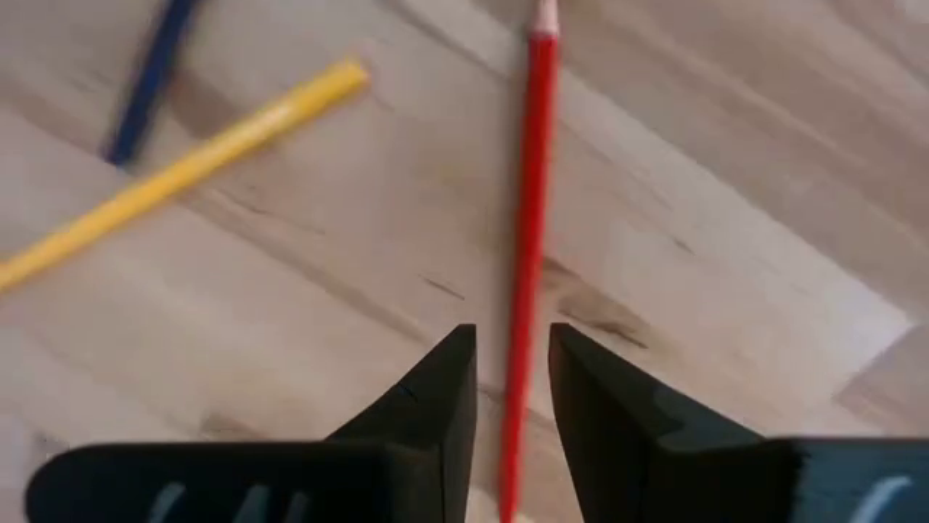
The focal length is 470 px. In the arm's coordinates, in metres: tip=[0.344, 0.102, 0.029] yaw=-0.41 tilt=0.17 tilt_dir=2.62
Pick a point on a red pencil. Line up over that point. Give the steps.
Red pencil: at (530, 205)
Going straight down, the gripper lands at: (527, 284)
Error right in the picture ≈ 0.000 m
Error up in the picture ≈ 0.025 m
Picture right, in the arm's axes = (cos(yaw), sin(yaw)) = (cos(-0.41), sin(-0.41)) = (0.917, -0.399)
Picture up, in the arm's axes = (-sin(yaw), cos(yaw)) = (0.399, 0.917)
Move = error right × picture right + error up × picture up = 0.000 × (0.917, -0.399) + 0.025 × (0.399, 0.917) = (0.010, 0.023) m
Target = tip + move = (0.344, 0.102) + (0.010, 0.023) = (0.354, 0.125) m
Length of the move = √(0.010² + 0.023²) = 0.025 m
Lined up to begin with (within 0.02 m)? 0.025 ≥ 0.02, so no
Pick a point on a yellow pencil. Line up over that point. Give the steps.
Yellow pencil: at (190, 161)
Going straight down, the gripper lands at: (527, 284)
Error right in the picture ≈ -0.102 m
Error up in the picture ≈ 0.035 m
Picture right, in the arm's axes = (cos(yaw), sin(yaw)) = (cos(-0.41), sin(-0.41)) = (0.917, -0.399)
Picture up, in the arm's axes = (-sin(yaw), cos(yaw)) = (0.399, 0.917)
Move = error right × picture right + error up × picture up = -0.102 × (0.917, -0.399) + 0.035 × (0.399, 0.917) = (-0.080, 0.073) m
Target = tip + move = (0.344, 0.102) + (-0.080, 0.073) = (0.264, 0.175) m
Length of the move = √((-0.080)² + 0.073²) = 0.108 m
Lined up to begin with (within 0.02 m)? 0.108 ≥ 0.02, so no
